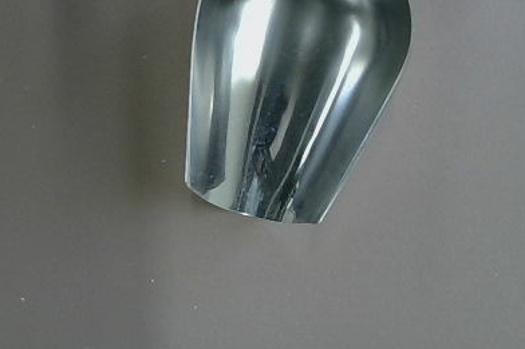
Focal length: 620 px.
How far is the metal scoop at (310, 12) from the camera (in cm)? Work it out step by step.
True size ≈ 9.6 cm
Edge pixels: (197, 6), (410, 19)
Apparent size = √((410 - 197)² + (19 - 6)²) = 213 px
Depth = focal length · true size / apparent size = 620 · 9.6 / 213 = 27.9 cm
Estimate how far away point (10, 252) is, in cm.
33.0
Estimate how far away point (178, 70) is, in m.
0.322
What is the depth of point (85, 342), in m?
0.333
